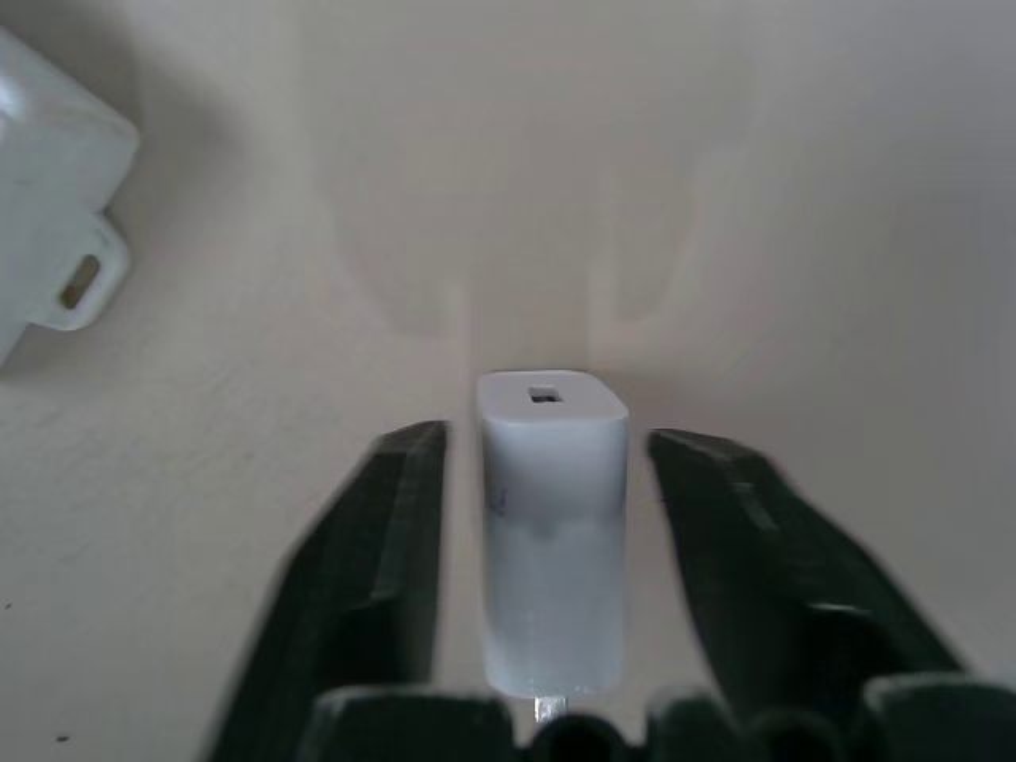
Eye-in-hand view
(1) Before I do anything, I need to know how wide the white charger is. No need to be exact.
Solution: 2 centimetres
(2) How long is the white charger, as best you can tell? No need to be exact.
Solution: 5 centimetres
